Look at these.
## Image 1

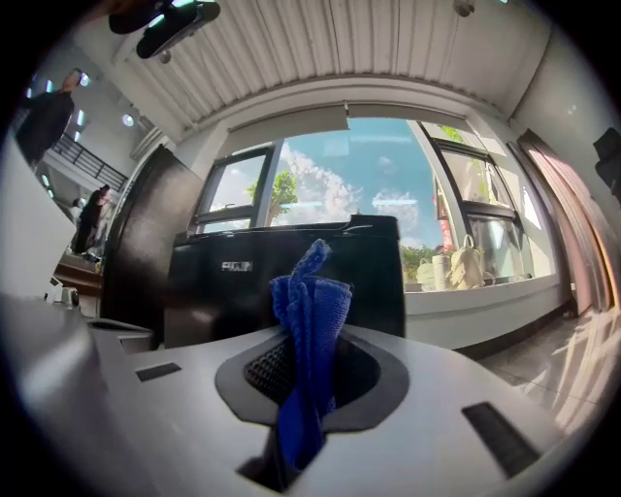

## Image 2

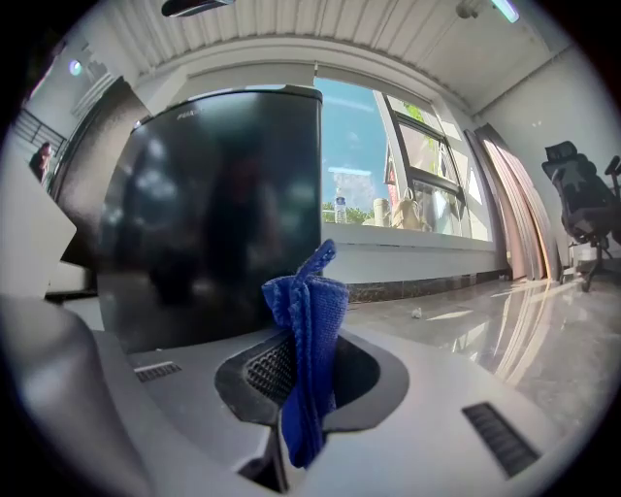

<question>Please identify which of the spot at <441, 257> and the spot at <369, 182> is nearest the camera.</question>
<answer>The spot at <441, 257>.</answer>
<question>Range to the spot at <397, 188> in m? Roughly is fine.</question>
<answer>1.2 m.</answer>
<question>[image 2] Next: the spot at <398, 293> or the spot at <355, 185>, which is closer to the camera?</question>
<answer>The spot at <398, 293>.</answer>
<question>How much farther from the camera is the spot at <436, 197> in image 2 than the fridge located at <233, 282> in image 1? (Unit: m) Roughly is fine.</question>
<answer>1.2 m.</answer>
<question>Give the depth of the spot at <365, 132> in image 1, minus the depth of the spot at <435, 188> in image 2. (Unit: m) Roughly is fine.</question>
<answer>0.2 m.</answer>
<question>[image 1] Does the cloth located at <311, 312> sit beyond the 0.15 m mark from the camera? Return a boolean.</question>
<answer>False</answer>
